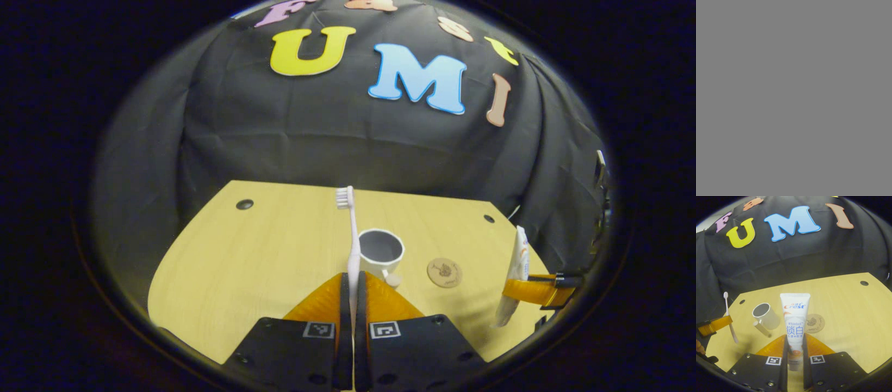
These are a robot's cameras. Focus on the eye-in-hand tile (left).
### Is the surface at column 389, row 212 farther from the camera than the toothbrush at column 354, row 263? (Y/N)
Y

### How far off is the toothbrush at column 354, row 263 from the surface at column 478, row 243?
Close to 22.5in.

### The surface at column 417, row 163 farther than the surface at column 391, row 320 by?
The surface at column 417, row 163 is 24.5in farther back.

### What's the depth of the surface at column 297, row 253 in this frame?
16.0in or so.

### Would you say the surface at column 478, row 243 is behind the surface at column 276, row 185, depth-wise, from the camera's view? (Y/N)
N

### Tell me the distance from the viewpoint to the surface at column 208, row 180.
The depth is 31.2in.

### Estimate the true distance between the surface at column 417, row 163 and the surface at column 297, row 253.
approx 24.1in

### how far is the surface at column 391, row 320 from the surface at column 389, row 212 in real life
That's roughly 21.9in.

